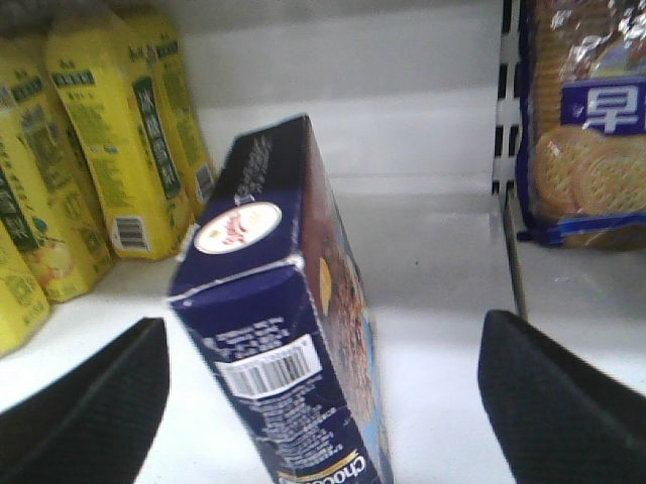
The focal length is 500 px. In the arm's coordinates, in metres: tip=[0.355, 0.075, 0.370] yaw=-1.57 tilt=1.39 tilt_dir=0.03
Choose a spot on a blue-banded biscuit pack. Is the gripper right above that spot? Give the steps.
Blue-banded biscuit pack: at (585, 121)
Where the gripper would land: below the picture
Error right in the picture ≈ 0.158 m
Error up in the picture ≈ 0.208 m
Picture right, in the arm's axes = (cos(yaw), sin(yaw)) = (cos(-1.57), sin(-1.57)) = (0.001, -1.000)
Picture up, in the arm's axes = (-sin(yaw), cos(yaw)) = (1.000, 0.001)
Move = error right * picture right + error up * picture up = 0.158 * (0.001, -1.000) + 0.208 * (1.000, 0.001) = (0.208, -0.158) m
Target = tip + move = (0.355, 0.075) + (0.208, -0.158) = (0.563, -0.083) m
Length of the move = sqrt(0.208^2 + (-0.158)^2) = 0.261 m
Lined up (within 0.02 m)? 0.261 >= 0.02, so no
